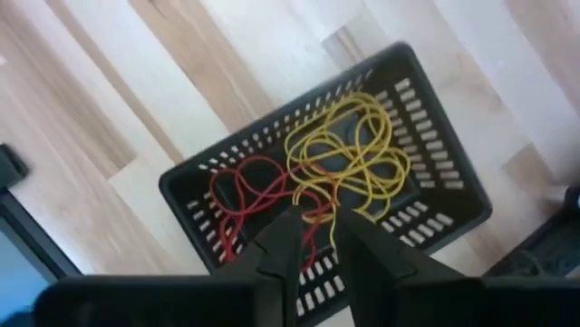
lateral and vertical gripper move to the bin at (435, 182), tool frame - Right by 3 inches, down by 1 inch
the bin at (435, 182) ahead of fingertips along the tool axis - 3 inches
